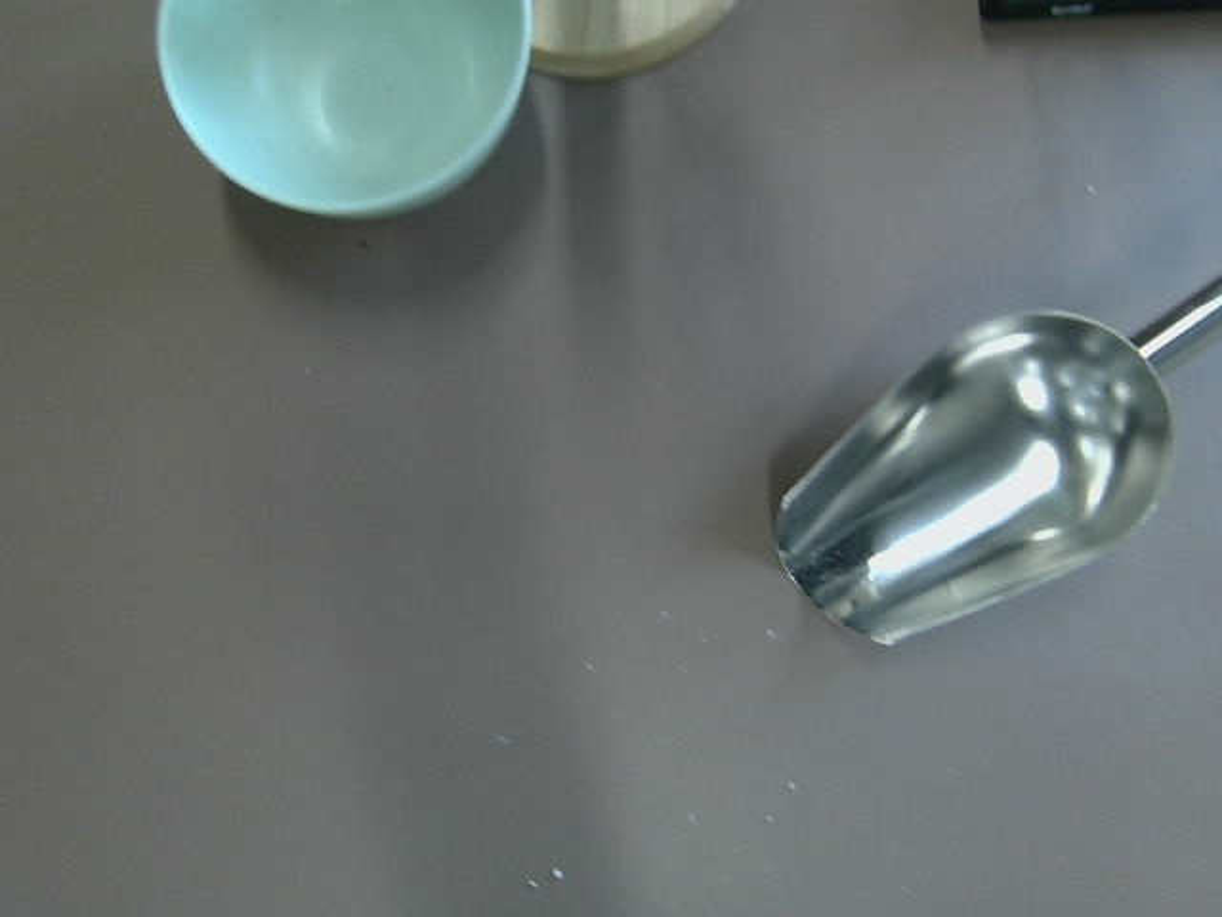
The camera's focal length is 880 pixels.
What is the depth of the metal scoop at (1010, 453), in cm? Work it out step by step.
Physical size ≈ 14.8 cm
Opposite edges: (780, 552), (1161, 390)
Size in the image = √((1161 - 780)² + (552 - 390)²) = 414 px
Depth = focal length × physical size / size in the image = 880 × 14.8 / 414 = 31.5 cm
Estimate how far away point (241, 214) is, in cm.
36.9
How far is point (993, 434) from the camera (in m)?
0.334
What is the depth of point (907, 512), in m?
0.339
